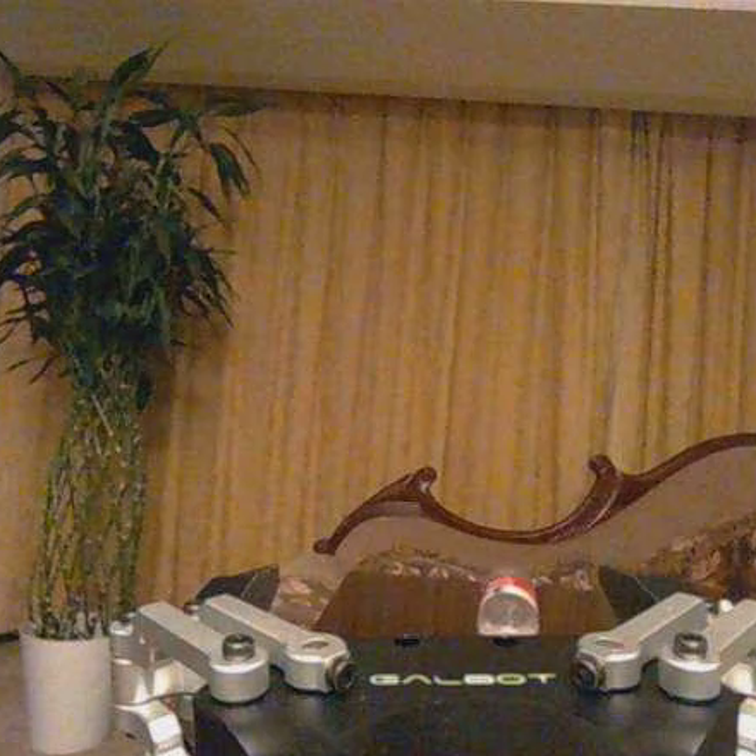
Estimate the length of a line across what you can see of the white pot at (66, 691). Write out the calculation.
True size ≈ 33.9 cm
Edge pixels: (66, 641), (66, 753)
Size in the image = 753 - 641 = 112 px
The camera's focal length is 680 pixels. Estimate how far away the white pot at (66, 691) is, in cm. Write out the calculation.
Distance = focal length · true size / size in the image = 680 · 33.9 / 112 = 205.8 cm
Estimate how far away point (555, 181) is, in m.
2.662
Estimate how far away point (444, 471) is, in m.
2.658
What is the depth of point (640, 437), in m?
2.622
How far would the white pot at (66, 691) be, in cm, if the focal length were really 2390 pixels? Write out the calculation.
Distance = focal length · true size / size in the image = 2390 · 33.9 / 112 = 723.4 cm
